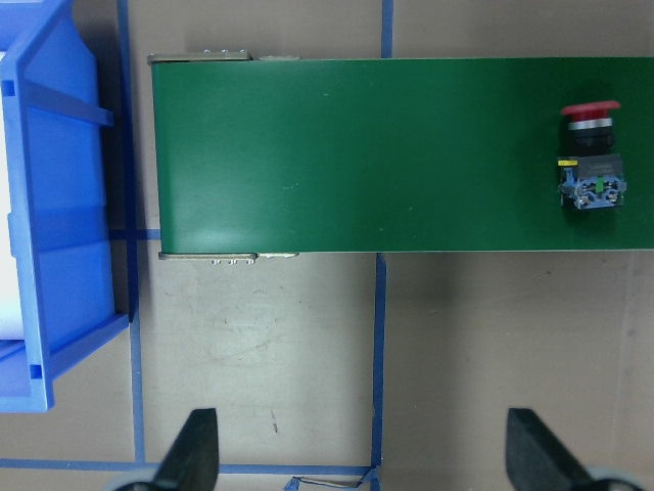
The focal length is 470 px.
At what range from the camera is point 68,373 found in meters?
0.471

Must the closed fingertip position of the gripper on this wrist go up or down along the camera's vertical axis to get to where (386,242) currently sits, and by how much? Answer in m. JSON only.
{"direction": "up", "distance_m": 0.061}

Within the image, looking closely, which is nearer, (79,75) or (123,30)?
(79,75)

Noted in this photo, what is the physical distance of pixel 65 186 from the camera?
376mm

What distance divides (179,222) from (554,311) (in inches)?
14.09

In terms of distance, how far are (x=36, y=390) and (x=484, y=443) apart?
0.402m

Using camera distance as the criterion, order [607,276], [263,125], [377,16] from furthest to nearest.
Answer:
[607,276], [377,16], [263,125]

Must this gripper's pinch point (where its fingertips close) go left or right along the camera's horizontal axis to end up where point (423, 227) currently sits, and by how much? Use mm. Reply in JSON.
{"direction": "right", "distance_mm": 63}

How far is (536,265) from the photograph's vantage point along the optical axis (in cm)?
45.5

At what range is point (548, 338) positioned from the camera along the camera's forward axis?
0.463m

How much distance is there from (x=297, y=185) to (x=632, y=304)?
34.5 cm

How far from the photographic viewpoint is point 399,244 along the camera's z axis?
0.384 meters

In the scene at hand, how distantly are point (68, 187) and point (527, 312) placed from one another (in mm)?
424

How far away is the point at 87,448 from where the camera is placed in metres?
0.481

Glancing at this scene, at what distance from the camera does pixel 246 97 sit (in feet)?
1.216

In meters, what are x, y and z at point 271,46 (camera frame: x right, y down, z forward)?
(-0.053, -0.183, 0.432)

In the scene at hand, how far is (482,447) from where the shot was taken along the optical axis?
1.566ft

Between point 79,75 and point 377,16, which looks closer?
point 79,75

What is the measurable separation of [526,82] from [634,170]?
112mm

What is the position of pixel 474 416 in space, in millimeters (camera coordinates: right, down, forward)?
(145, 169, 474)

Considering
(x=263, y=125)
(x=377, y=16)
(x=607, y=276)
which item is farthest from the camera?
(x=607, y=276)

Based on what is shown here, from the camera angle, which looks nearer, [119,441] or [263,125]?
[263,125]

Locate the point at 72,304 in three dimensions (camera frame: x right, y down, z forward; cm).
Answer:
(-20.7, 4.6, 38.1)

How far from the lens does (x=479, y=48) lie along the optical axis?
0.431m

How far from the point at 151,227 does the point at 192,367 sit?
14.3cm

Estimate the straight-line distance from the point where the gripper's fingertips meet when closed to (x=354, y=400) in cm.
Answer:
32.6

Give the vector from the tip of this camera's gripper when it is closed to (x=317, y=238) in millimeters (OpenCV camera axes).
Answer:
(-22, -64, 224)
